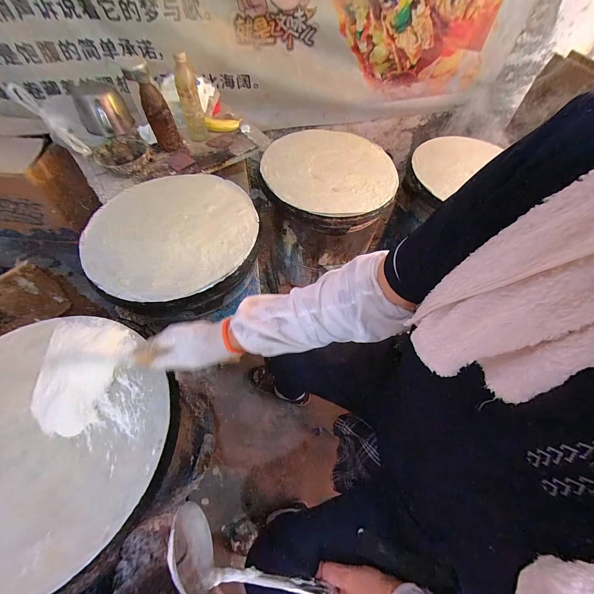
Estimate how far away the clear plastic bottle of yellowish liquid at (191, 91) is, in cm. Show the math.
Endpoints: (177, 53), (201, 141)
Real size ≈ 28.0 cm
Size in the image = √((201 − 177)² + (141 − 53)²) = 91 px
Focal length ≈ 260 px
Depth = focal length × real size / size in the image = 260 × 28.0 / 91 = 80.0 cm
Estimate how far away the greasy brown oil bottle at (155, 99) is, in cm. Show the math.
Endpoints: (129, 57), (176, 151)
Real size ≈ 31.1 cm
Size in the image = √((176 − 129)² + (151 − 57)²) = 105 px
Depth = focal length × real size / size in the image = 260 × 31.1 / 105 = 77.0 cm
